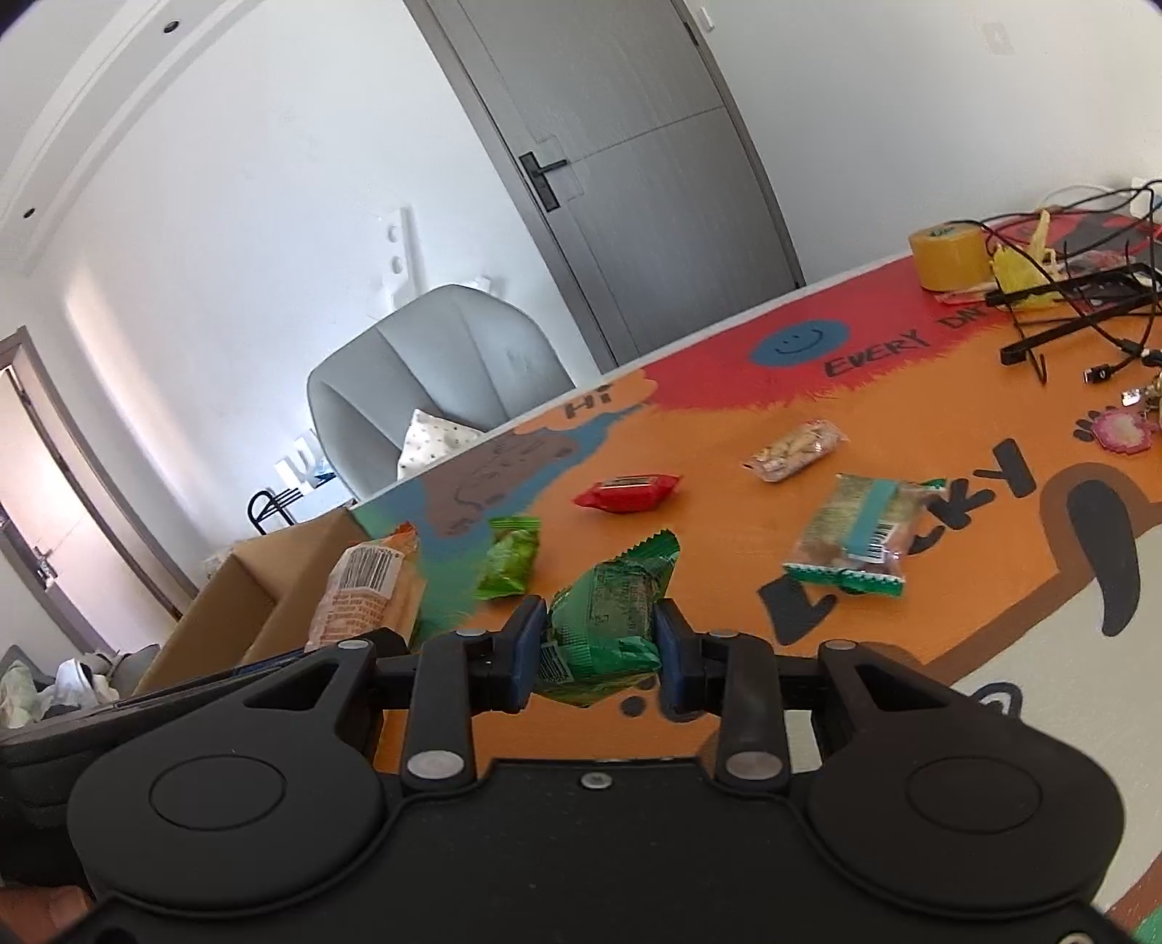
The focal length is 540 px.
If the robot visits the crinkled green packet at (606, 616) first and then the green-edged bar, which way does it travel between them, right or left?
Right

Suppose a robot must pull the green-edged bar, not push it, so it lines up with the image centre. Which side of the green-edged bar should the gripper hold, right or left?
Left

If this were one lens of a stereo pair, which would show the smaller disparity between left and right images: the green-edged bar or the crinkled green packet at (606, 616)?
The green-edged bar

